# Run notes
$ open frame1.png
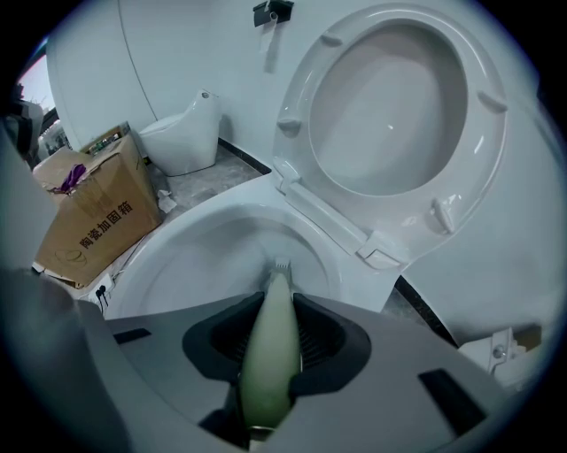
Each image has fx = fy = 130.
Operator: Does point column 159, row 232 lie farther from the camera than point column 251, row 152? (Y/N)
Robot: N
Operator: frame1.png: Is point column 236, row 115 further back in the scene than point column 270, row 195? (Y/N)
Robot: Y
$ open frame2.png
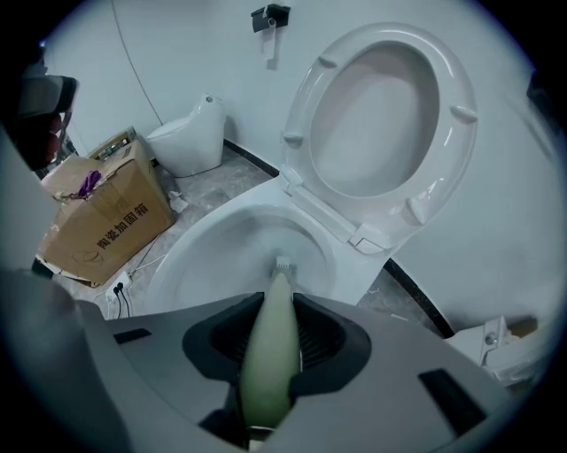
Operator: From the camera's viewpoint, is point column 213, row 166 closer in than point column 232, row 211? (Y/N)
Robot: N
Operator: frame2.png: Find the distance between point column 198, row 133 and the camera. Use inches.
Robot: 30.4
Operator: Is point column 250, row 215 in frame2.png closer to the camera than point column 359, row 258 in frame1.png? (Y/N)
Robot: N
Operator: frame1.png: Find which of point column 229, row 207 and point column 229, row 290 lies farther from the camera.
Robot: point column 229, row 290
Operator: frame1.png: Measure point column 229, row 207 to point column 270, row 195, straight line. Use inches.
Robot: 3.6
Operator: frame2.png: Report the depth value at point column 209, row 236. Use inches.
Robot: 11.3
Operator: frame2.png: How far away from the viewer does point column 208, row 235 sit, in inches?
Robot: 11.2
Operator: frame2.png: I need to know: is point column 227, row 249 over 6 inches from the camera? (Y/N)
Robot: Y
